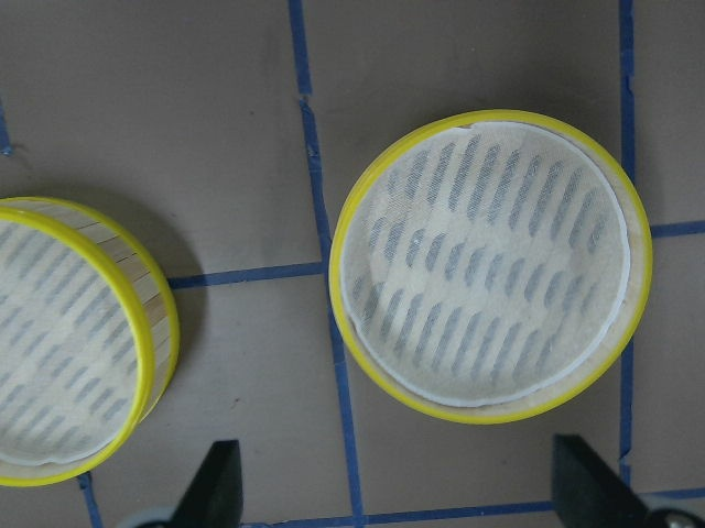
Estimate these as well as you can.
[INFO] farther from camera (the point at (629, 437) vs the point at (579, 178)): the point at (629, 437)
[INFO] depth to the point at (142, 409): 15.2 in
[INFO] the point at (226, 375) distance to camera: 17.5 in
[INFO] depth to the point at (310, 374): 17.4 in
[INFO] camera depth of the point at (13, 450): 16.6 in
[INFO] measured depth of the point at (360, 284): 15.5 in
